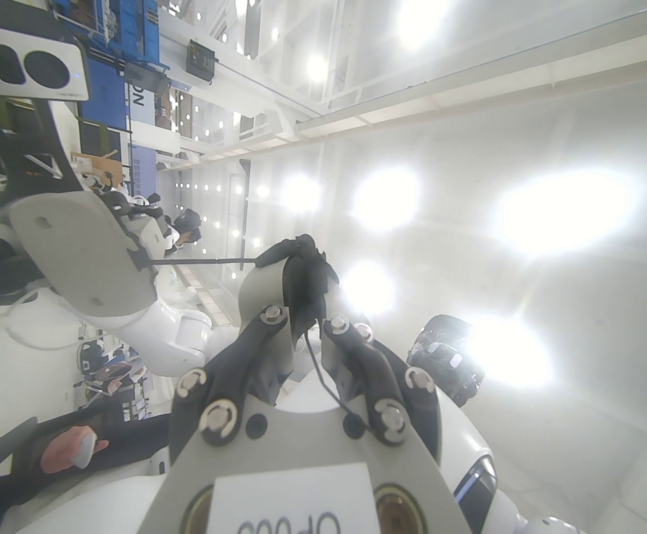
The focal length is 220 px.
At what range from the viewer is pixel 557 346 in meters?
2.949

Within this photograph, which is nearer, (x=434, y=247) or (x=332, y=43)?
(x=434, y=247)

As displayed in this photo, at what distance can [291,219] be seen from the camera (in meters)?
5.681

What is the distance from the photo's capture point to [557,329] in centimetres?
293.9

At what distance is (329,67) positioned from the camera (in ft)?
14.550

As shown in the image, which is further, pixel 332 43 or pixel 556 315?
pixel 332 43

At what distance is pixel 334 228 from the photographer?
524.3 cm

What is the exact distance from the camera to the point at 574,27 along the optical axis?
8.111ft

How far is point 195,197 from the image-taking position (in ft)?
24.207

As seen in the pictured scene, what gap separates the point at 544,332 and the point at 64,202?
14.689 ft

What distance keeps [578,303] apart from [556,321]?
1.080 feet

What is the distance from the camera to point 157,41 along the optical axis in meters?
3.777

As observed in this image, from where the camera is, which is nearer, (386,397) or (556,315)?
(386,397)

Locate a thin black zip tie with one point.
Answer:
[202, 262]

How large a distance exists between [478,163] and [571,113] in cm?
95.2

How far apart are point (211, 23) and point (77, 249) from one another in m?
6.507

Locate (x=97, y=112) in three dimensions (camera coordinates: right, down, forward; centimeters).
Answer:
(-386.5, -276.2, 407.3)

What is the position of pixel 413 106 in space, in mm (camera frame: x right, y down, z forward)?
(1718, -2664, 3793)
